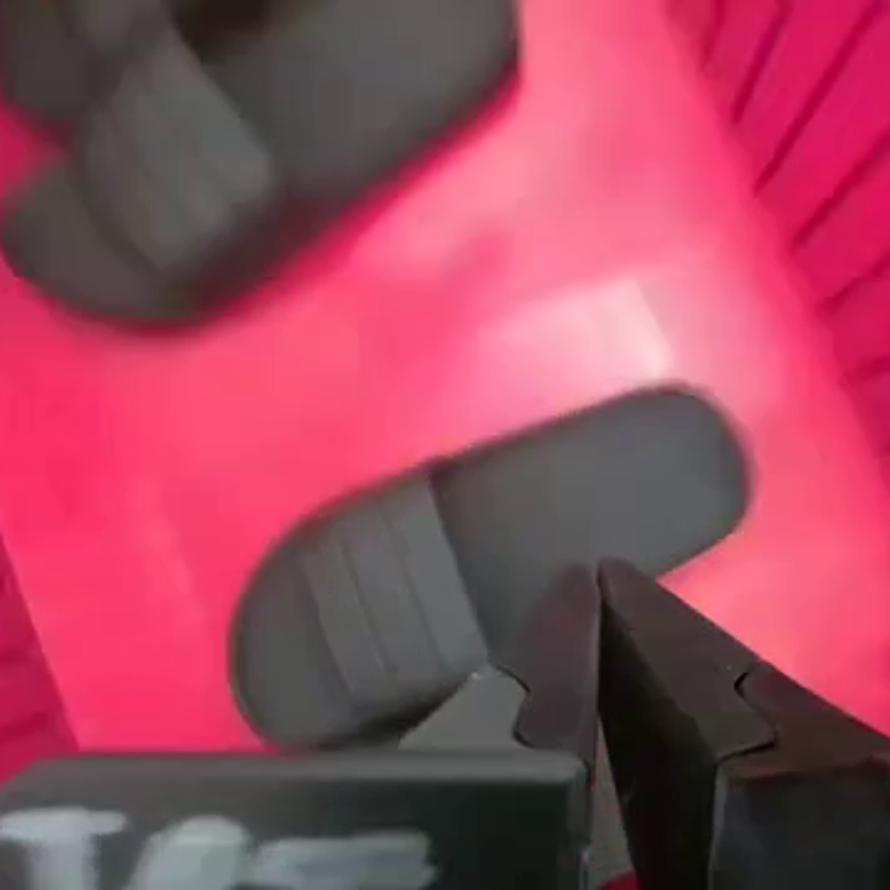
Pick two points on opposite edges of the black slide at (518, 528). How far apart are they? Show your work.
Actual span ≈ 23.8 cm
Edges: (240, 693), (715, 412)
Apparent span = √((715 - 240)² + (693 - 412)²) = 552 px
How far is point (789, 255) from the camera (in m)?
0.364
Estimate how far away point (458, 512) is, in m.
0.339
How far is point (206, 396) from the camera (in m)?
0.384
